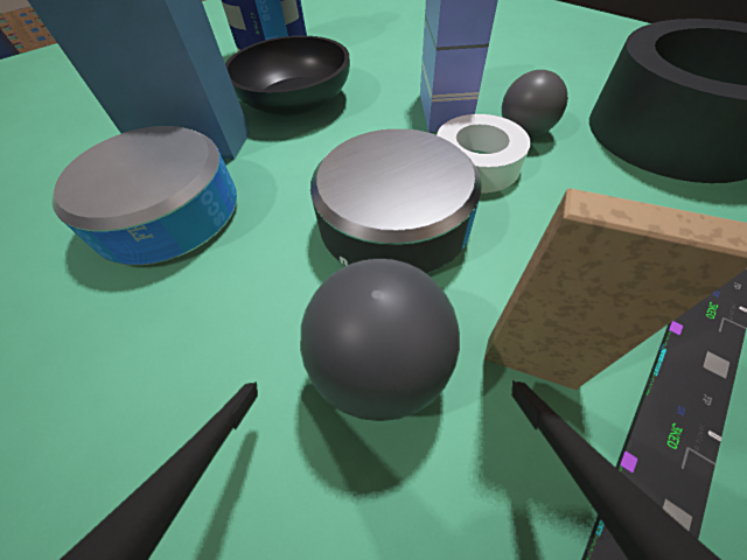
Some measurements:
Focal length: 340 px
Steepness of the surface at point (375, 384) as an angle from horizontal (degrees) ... 52
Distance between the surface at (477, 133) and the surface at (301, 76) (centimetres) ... 16.9
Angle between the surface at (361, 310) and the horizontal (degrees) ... 11
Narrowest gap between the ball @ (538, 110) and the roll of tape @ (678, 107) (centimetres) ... 2.6
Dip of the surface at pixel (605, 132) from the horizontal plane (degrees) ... 90
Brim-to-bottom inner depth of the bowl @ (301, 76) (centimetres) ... 2.4
